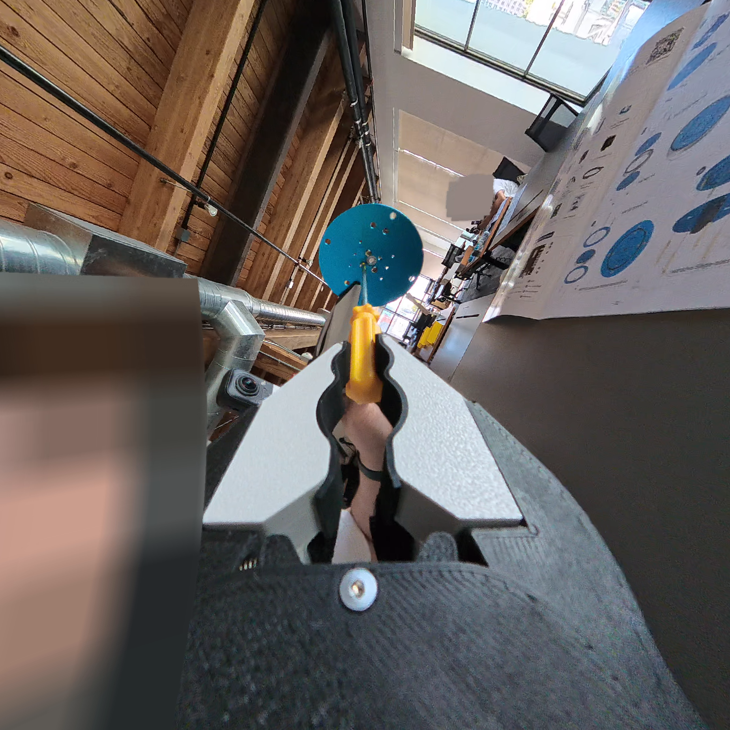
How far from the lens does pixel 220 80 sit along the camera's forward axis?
7.446ft

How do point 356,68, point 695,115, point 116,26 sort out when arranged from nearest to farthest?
point 695,115, point 116,26, point 356,68

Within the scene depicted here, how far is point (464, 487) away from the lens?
7.0 centimetres

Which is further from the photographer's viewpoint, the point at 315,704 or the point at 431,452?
the point at 431,452

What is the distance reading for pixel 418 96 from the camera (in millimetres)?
4541

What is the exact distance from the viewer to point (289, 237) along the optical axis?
14.521 ft

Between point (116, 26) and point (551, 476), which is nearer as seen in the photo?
point (551, 476)

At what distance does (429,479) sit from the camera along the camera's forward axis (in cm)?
7.2

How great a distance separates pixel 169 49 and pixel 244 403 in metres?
3.092

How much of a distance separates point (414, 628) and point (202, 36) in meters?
3.304

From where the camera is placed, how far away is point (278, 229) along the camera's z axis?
4.363 m

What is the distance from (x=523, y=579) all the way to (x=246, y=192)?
394.2 centimetres

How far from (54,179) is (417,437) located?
2.769 metres

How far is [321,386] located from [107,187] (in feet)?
9.672

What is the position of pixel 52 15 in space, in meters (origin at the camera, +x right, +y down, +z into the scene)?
(-1.527, -1.706, 1.564)

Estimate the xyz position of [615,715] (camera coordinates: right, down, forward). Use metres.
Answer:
(0.030, 0.043, 0.038)

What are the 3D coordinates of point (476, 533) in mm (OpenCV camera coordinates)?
(22, 33, 62)

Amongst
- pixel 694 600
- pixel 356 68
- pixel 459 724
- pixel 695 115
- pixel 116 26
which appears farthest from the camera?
pixel 356 68

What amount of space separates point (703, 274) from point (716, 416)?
0.076m

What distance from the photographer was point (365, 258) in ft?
0.799

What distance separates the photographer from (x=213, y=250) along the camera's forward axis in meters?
3.405

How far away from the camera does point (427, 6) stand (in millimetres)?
3666

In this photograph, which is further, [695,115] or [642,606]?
[695,115]
